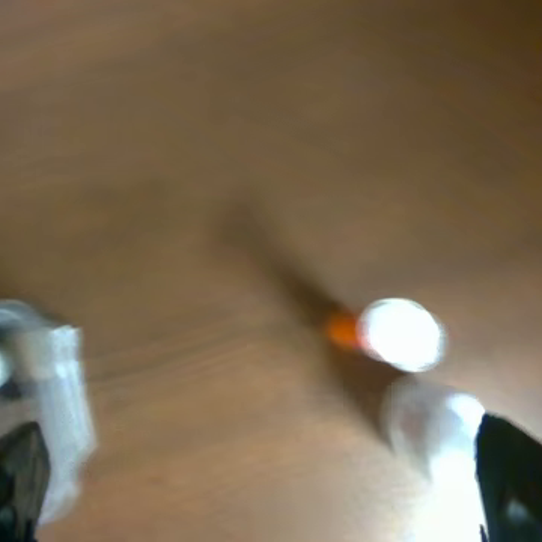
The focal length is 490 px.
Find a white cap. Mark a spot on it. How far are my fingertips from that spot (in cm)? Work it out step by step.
Where the fingertips would meet: at (241, 448), depth ~ 9.5 cm
White cap: at (399, 330), depth ~ 26.3 cm
Forward = object depth - fingertip depth = 26.3 - 9.5 = 16.8 cm
Right of the fingertips ~ 8.5 cm
Down from the fingertips ~ -0.2 cm
Total distance = sqrt(forward**2 + right**2 + down**2) = sqrt(16.8**2 + 8.5**2 + (-0.2)**2) = 18.8 cm
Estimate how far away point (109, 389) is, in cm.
38.6
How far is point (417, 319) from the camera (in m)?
0.264
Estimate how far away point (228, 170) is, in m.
0.409
